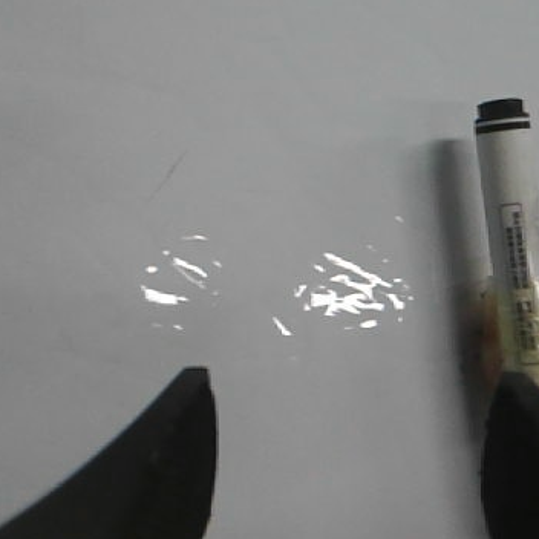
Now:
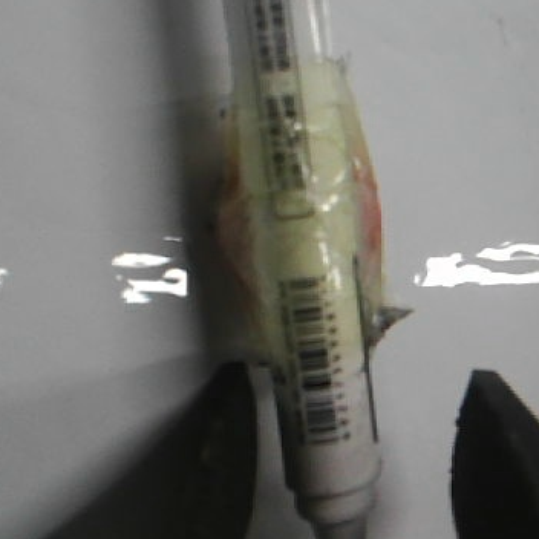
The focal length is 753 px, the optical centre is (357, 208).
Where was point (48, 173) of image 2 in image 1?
[394, 328]
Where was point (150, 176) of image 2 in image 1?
[441, 327]
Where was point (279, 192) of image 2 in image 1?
[522, 350]
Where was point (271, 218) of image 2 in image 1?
[518, 363]
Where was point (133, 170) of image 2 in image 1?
[433, 324]
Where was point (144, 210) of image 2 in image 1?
[438, 346]
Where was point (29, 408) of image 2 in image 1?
[385, 451]
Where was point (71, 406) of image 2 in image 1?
[404, 451]
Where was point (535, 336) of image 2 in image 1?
out of view
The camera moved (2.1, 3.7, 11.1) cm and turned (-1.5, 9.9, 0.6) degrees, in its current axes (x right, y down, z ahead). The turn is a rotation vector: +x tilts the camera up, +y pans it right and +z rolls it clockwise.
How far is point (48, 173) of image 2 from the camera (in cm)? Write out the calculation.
In image 1: (394, 328)
Lens distortion: small
Corrected for the turn = (394, 328) rotated by (1.5, -9.9, -0.6) degrees = (265, 309)
Disparity in x = 265 - 48 = 217 px
Pixels from centre = 265 - 357 = -92 px
Depth = (focal length * move right - pixels from centre * move ahead) / disparity = (753 * 2.1 - (-92) * 11.1) / 217 = (1581.3 - (-1021.2)) / 217 = 2602.5 / 217 = 12.0 cm
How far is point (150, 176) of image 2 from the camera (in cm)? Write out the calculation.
In image 1: (441, 327)
Lens distortion: small
Corrected for the turn = (441, 327) rotated by (1.5, -9.9, -0.6) degrees = (312, 306)
Disparity in x = 312 - 150 = 162 px
Pixels from centre = 312 - 357 = -45 px
Depth = (focal length * move right - pixels from centre * move ahead) / disparity = (753 * 2.1 - (-45) * 11.1) / 162 = (1581.3 - (-499.5)) / 162 = 2080.8 / 162 = 12.8 cm
